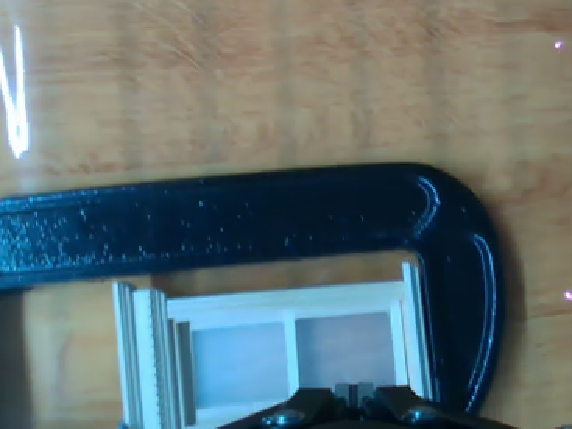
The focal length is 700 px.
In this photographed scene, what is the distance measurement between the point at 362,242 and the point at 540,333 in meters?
0.103

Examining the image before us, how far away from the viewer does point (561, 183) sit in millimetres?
351

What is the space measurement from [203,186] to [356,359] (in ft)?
0.379

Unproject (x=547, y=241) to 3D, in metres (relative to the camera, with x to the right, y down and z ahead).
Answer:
(0.134, 0.014, 0.351)

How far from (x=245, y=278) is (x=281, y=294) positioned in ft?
0.076

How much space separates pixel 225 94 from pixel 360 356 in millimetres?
151

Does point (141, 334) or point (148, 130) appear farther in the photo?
point (148, 130)

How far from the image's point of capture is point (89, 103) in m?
0.373

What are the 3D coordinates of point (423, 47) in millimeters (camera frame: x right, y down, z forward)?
(71, -87, 359)

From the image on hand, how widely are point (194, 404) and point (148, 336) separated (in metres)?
0.043

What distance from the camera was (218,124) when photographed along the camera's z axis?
0.368 m

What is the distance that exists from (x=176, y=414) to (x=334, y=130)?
160 mm

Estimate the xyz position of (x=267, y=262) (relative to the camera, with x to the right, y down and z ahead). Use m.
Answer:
(-0.009, 0.024, 0.355)

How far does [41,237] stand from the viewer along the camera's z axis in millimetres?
362

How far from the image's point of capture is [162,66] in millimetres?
371

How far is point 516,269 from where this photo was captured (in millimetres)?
351

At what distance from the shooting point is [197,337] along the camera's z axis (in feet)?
1.181

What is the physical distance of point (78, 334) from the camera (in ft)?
1.213

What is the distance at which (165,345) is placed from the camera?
349 mm
